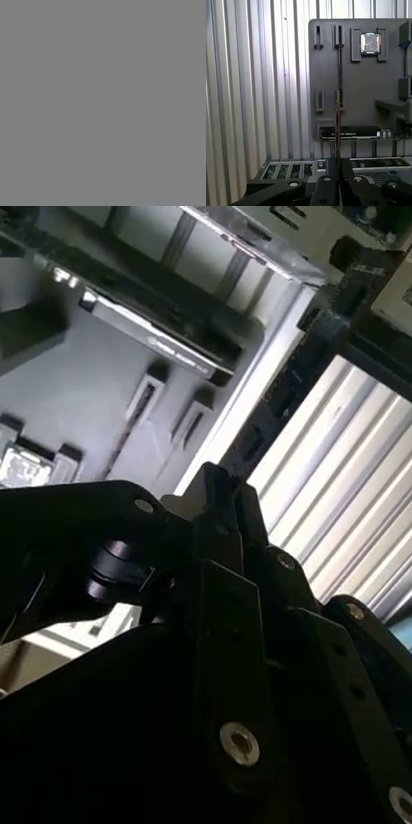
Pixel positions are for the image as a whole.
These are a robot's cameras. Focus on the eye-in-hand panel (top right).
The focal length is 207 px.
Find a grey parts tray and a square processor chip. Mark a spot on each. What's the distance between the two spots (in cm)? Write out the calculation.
Grey parts tray: pixel (364, 95), depth ≈ 37.1 cm
Square processor chip: pixel (371, 43), depth ≈ 35.0 cm
Offset across the image ≈ 8.8 cm
Depth offset = 37.1 - 35.0 = 2.1 cm
Distance = √(offset across the image² + depth offset²) = √(8.8² + 2.1²) = 9.0 cm
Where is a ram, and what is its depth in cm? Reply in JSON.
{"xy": [339, 74], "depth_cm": 36.2}
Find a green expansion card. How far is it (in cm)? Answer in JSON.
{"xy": [411, 133], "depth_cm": 31.8}
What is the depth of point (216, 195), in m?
0.385
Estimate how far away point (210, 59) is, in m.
0.358
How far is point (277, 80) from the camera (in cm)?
36.8
